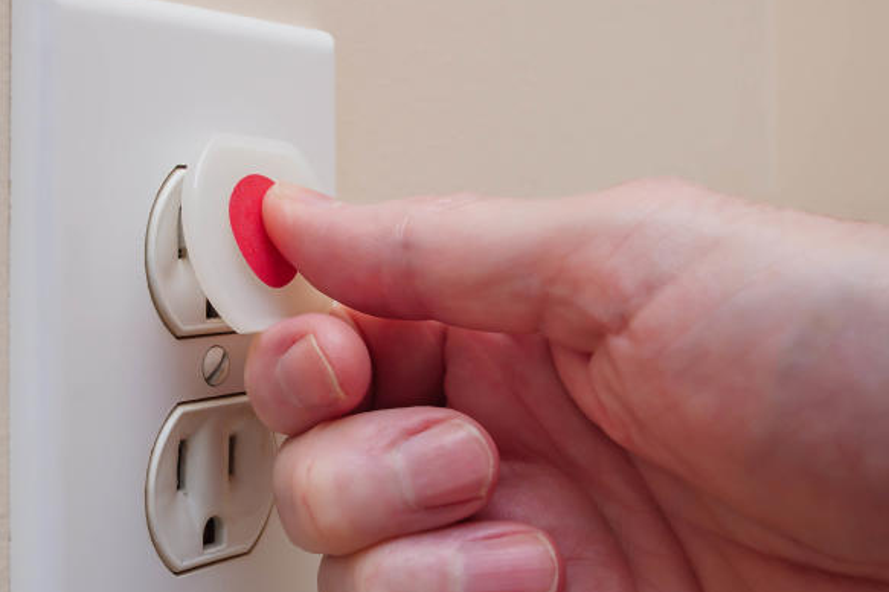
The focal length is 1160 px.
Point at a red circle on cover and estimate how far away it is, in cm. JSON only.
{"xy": [256, 232], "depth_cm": 18.7}
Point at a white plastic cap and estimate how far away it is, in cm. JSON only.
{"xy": [221, 238], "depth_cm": 18.0}
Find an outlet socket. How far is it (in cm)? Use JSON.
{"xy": [209, 482], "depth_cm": 19.3}
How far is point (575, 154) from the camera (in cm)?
26.9
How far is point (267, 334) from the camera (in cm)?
18.3
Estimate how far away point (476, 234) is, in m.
0.189
